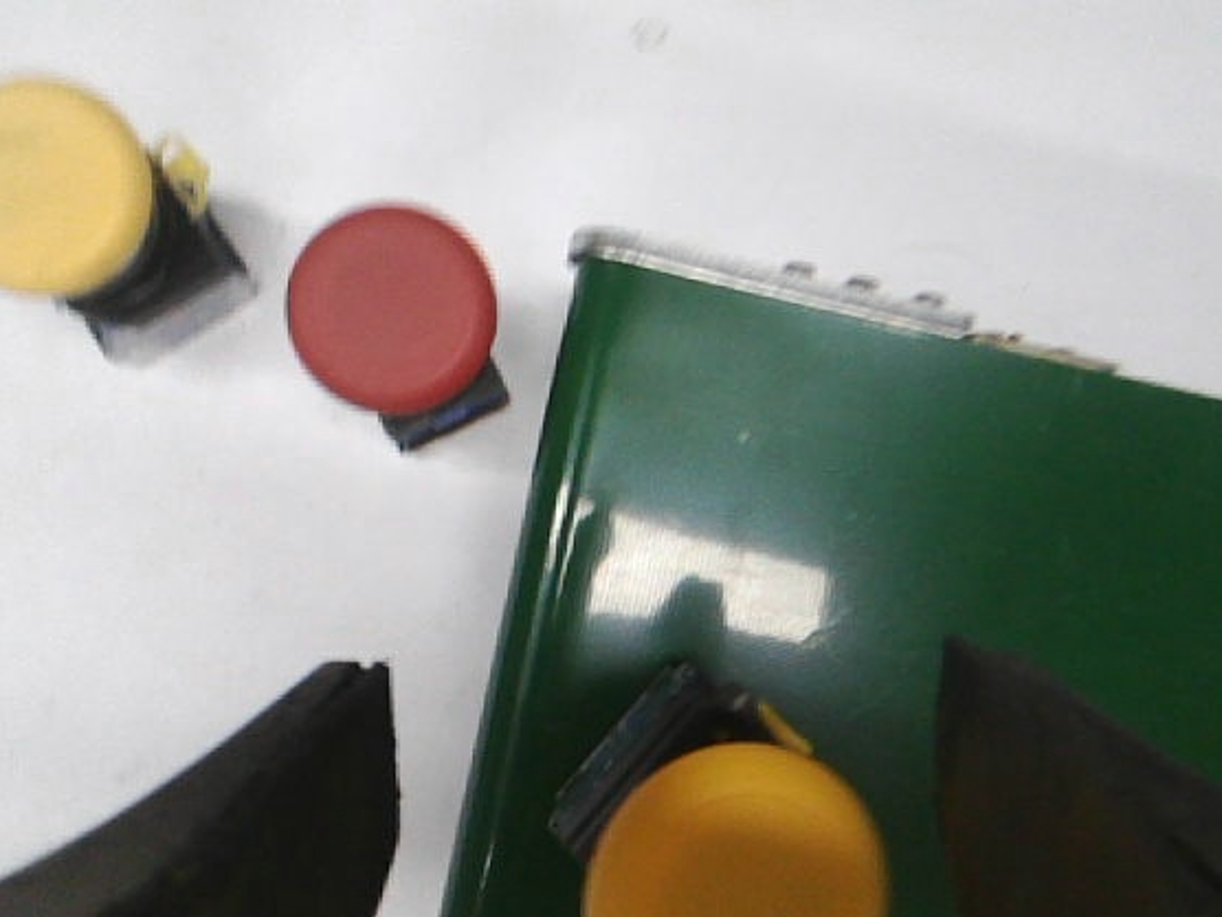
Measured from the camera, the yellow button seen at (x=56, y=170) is 19.2 centimeters away.
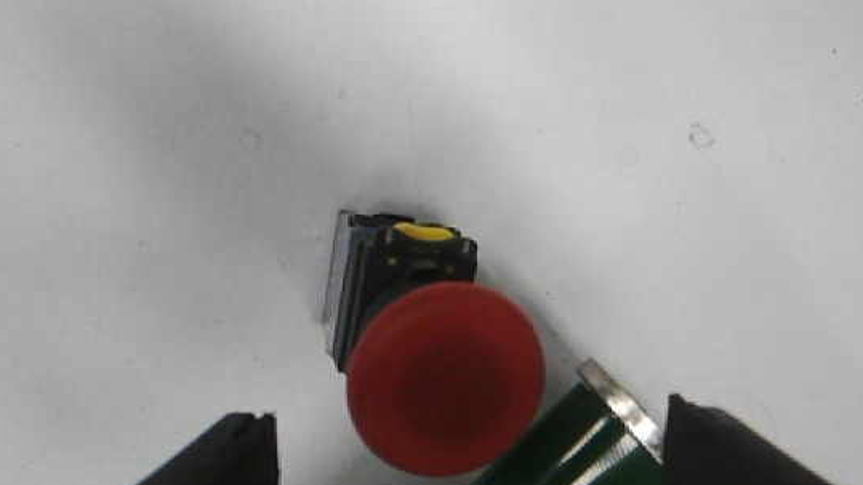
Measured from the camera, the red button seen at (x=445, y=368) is 14.6 centimeters away.
